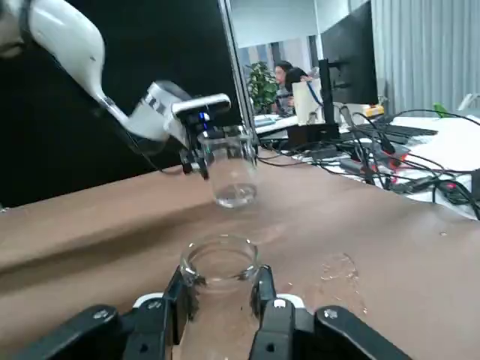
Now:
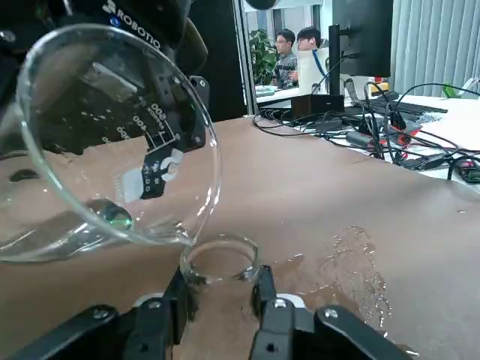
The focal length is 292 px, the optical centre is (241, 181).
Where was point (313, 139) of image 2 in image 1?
[309, 168]
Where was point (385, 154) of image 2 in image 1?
[376, 180]
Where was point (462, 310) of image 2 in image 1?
[435, 328]
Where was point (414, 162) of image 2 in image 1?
[403, 186]
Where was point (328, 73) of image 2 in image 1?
[322, 101]
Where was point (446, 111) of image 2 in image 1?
[436, 132]
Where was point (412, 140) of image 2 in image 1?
[402, 164]
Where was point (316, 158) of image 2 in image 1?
[311, 187]
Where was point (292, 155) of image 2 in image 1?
[289, 185]
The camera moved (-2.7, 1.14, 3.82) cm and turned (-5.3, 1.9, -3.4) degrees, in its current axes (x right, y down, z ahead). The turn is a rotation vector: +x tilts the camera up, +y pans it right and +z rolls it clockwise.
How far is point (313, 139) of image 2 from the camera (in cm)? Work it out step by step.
Match in image 1: (309, 168)
Lens distortion: small
With the camera's turn undone = (309, 168) rotated by (5.3, -1.9, 3.4) degrees = (301, 145)
Disparity in x = 301 − 313 = -12 px
Pixels from centre = 301 − 241 = 60 px
Depth = (focal length × move right − pixels from centre × move ahead) / disparity = (292 × (-2.7) − 60 × 3.82) / (-12) = (-788.4 − 229.2) / (-12) = -1017.6 / (-12) = 84.8 cm
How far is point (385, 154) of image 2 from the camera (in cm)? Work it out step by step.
Match in image 1: (376, 180)
Lens distortion: small
With the camera's turn undone = (376, 180) rotated by (5.3, -1.9, 3.4) degrees = (365, 161)
Disparity in x = 365 − 385 = -20 px
Pixels from centre = 365 − 241 = 124 px
Depth = (focal length × move right − pixels from centre × move ahead) / disparity = (292 × (-2.7) − 124 × 3.82) / (-20) = (-788.4 − 473.68) / (-20) = -1262.08 / (-20) = 63.1 cm
